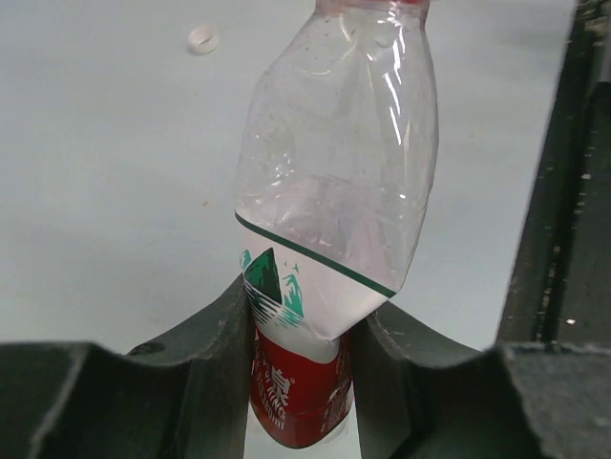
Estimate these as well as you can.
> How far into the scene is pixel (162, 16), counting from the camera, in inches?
17.3 in
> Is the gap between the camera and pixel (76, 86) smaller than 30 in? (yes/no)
yes
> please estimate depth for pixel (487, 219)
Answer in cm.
28.6 cm
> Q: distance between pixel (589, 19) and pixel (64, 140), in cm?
53.2 cm
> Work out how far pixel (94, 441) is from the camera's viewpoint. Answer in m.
0.039 m
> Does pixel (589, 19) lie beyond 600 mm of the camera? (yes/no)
no
